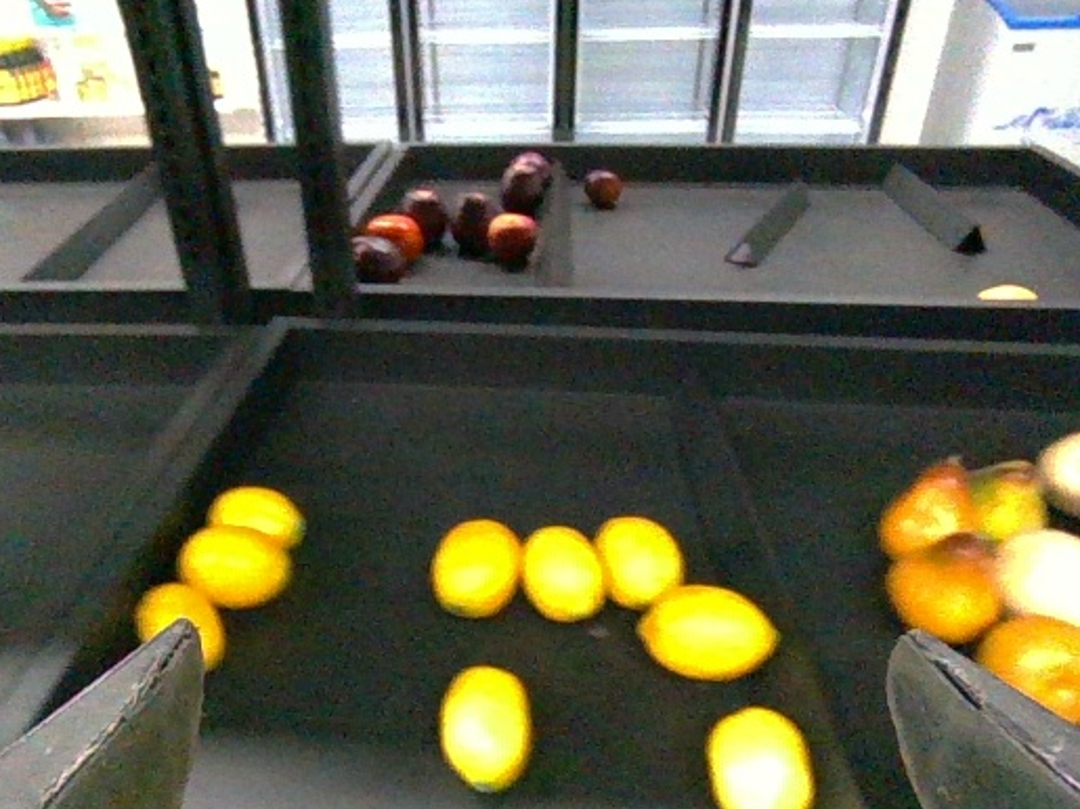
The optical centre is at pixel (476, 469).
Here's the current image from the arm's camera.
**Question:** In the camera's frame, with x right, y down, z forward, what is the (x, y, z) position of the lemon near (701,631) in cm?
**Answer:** (15.8, 11.5, 58.8)

